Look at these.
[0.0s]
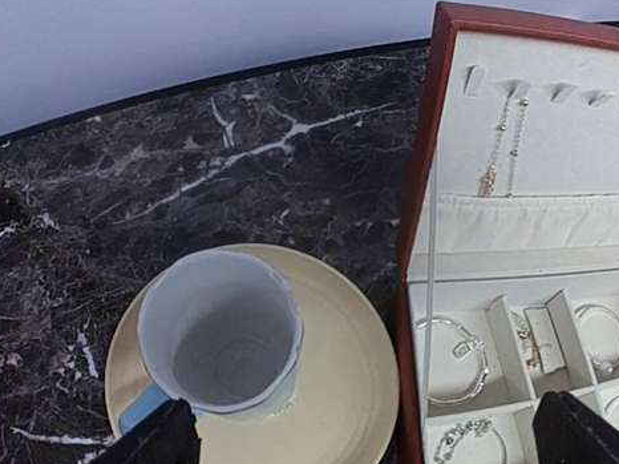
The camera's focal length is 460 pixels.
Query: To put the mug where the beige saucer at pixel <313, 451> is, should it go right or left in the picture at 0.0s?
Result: Right.
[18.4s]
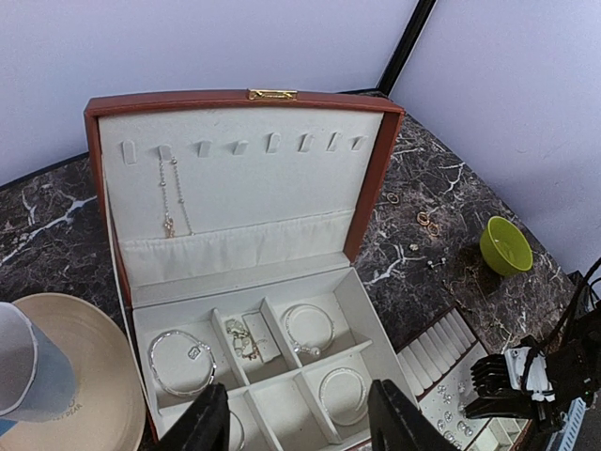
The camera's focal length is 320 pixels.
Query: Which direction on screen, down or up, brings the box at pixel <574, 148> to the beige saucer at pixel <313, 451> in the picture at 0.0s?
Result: Down.
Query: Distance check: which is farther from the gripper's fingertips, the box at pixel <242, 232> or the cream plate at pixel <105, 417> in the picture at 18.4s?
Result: The cream plate.
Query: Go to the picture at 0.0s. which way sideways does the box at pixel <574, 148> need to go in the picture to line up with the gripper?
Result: Left.
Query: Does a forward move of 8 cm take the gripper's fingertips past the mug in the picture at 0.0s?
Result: No.
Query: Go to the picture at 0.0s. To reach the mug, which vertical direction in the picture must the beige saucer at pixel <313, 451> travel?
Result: Up.
